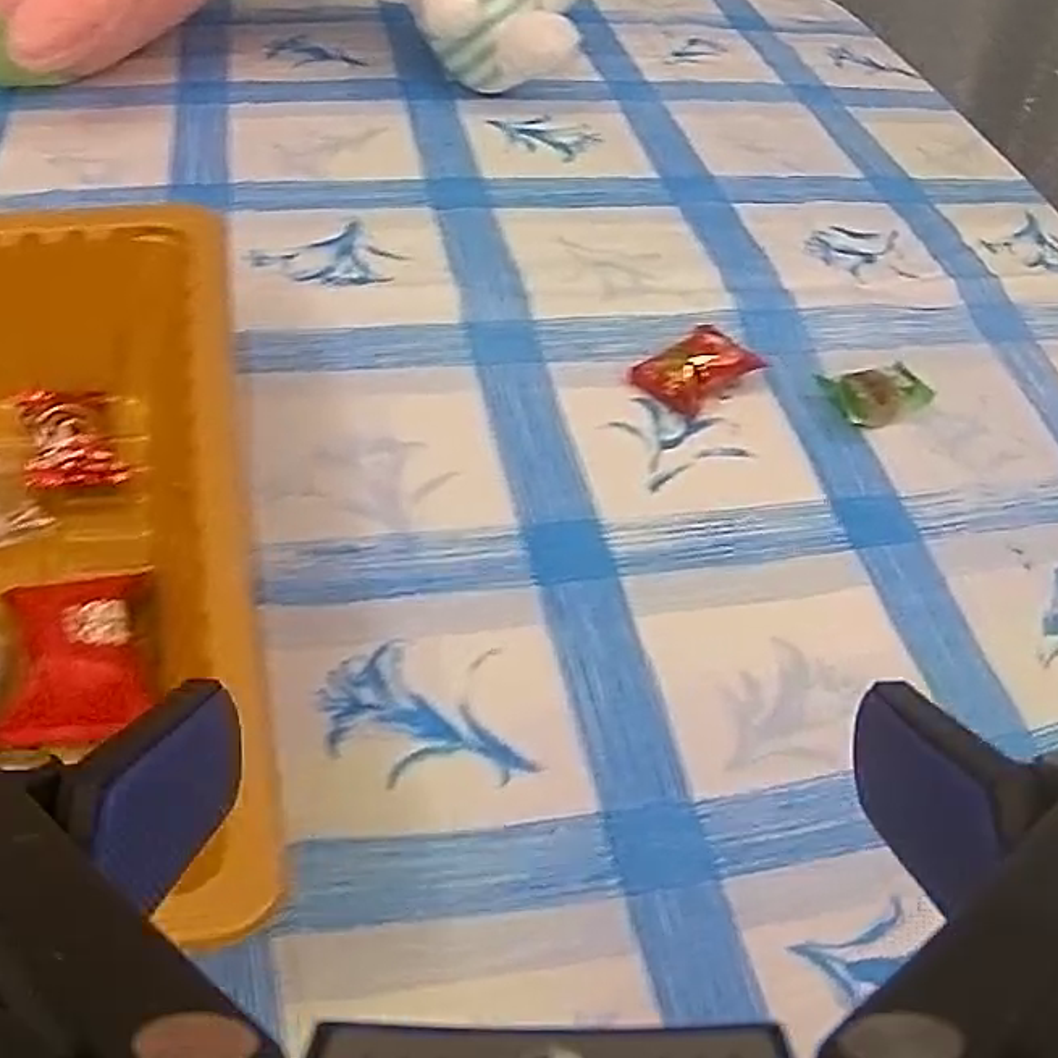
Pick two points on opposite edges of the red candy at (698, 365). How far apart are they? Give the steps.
Actual span ≈ 4.1 cm
Opposite edges: (652, 402), (732, 339)
Span in the image = √((732 − 652)² + (402 − 339)²) = 102 px
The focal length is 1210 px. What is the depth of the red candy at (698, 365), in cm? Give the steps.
Depth = focal length × actual span / span in the image = 1210 × 4.1 / 102 = 48.6 cm
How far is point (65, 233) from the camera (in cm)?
39.5
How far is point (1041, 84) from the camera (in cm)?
114.7
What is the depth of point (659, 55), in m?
0.71
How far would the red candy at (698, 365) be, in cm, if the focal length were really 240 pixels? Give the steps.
Depth = focal length × actual span / span in the image = 240 × 4.1 / 102 = 9.6 cm
